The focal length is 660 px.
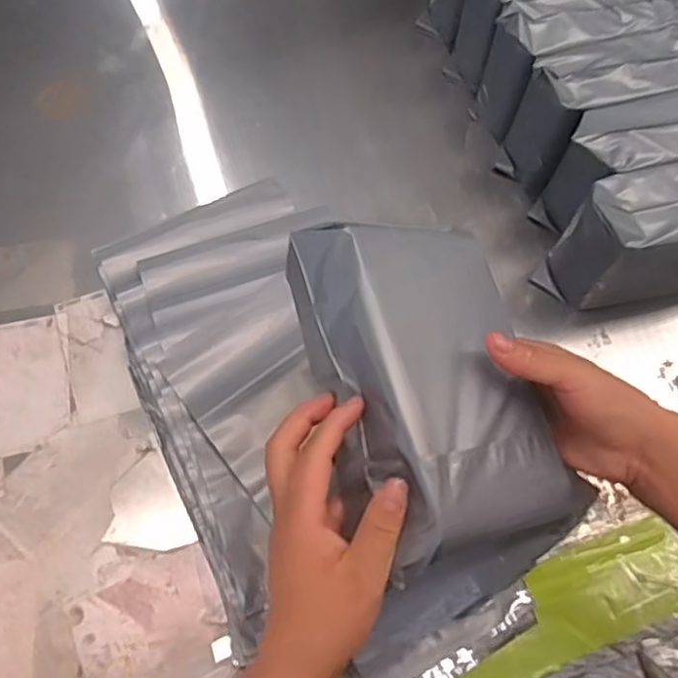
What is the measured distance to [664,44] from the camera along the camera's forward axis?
2.100 feet

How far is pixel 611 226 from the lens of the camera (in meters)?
0.550

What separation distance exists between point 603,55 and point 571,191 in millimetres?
135

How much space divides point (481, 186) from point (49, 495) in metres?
0.541

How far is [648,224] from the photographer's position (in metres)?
0.562

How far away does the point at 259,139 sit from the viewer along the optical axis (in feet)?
2.429

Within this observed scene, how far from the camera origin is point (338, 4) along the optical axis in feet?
2.609

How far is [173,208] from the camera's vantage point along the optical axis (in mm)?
705

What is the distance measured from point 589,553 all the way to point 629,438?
0.215 meters

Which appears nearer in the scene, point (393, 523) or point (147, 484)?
point (393, 523)

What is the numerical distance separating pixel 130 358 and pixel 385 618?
1.074 feet

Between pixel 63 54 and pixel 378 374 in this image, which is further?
pixel 63 54

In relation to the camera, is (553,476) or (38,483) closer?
(553,476)

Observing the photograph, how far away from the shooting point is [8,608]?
1.804 ft

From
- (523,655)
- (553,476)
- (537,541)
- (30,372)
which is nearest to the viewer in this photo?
(553,476)

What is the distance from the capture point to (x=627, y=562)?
22.44 inches

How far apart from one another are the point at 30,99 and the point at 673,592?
0.830 meters

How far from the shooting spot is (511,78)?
2.220ft

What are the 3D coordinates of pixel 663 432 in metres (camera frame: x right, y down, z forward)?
(0.190, 0.053, 0.390)

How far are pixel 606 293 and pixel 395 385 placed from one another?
1.134 feet

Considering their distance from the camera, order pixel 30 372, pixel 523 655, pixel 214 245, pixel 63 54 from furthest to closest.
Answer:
pixel 63 54 → pixel 214 245 → pixel 30 372 → pixel 523 655

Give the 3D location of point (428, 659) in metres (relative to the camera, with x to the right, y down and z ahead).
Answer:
(0.068, 0.241, 0.520)

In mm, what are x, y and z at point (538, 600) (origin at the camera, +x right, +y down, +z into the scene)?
(164, 213, 560)
